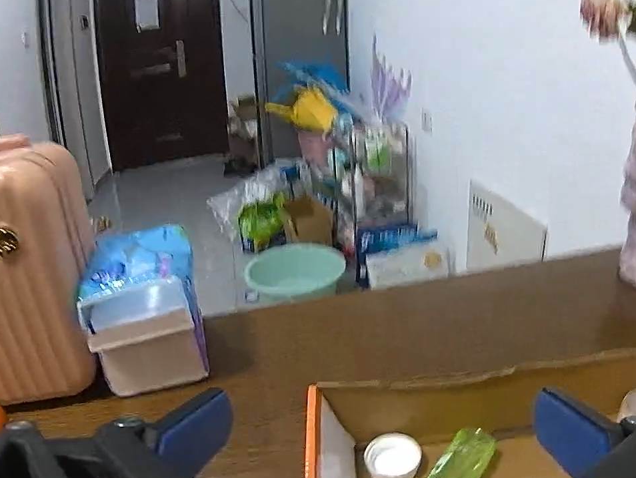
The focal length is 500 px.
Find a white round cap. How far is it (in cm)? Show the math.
Pixel: (392, 455)
Edge pixels: (364, 459), (421, 459)
Size in pixels = 421 - 364 = 57 px
Physical size: about 4.2 cm
Depth = focal length * physical size / size in pixels = 500 * 4.2 / 57 = 36.8 cm
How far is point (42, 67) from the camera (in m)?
2.488
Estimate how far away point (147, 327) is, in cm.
39.7
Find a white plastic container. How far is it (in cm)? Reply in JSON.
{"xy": [144, 338], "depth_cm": 39.8}
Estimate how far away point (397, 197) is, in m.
2.148
